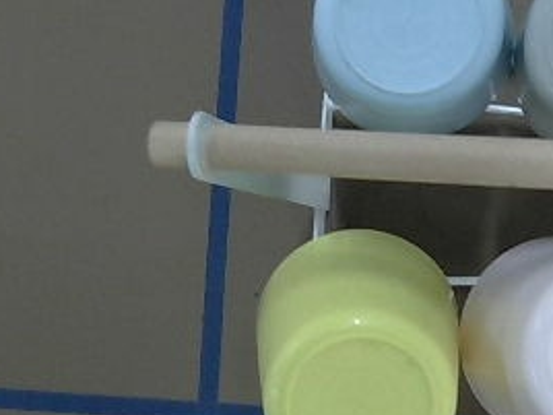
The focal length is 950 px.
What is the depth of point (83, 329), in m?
0.463
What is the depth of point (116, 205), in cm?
46.4
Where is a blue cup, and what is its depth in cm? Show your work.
Position in the image: (413, 19)
Edges: (314, 27), (510, 27)
Size in the image = 510 - 314 = 196 px
Real size ≈ 5.9 cm
Depth = focal length × real size / size in the image = 950 × 5.9 / 196 = 28.6 cm
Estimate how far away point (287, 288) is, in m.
0.326
